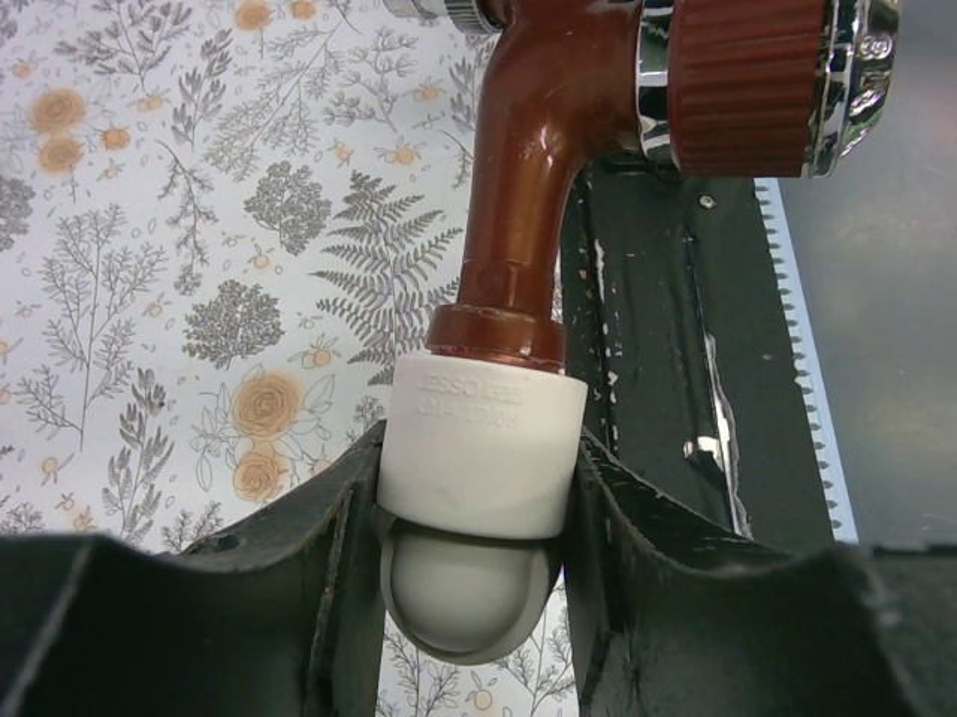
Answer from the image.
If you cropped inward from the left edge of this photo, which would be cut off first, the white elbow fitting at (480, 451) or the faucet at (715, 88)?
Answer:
the white elbow fitting
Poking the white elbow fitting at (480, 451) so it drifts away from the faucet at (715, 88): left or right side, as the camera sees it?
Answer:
right
